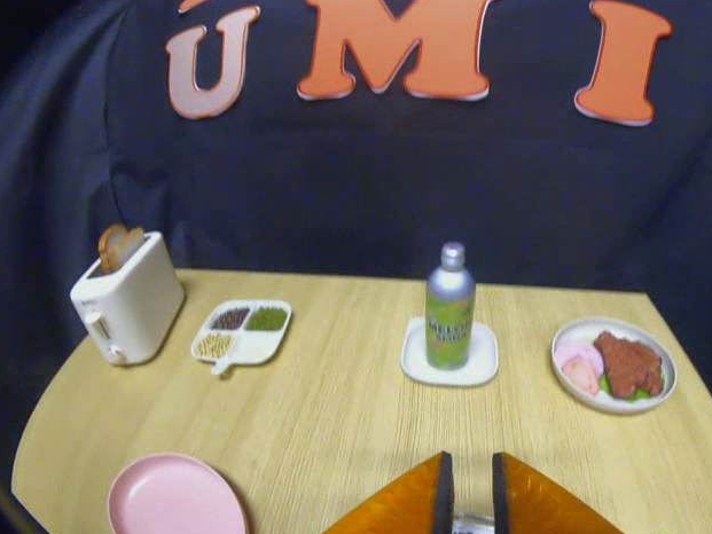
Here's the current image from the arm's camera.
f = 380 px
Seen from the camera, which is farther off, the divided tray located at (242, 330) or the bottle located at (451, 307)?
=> the divided tray
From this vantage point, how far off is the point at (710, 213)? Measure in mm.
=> about 488 mm
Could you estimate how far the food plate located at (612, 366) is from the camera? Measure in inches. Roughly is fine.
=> about 16 in
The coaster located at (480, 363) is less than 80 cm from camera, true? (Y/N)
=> Y
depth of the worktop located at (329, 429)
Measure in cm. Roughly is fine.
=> about 43 cm
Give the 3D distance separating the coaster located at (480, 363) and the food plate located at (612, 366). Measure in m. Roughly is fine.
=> about 0.19 m
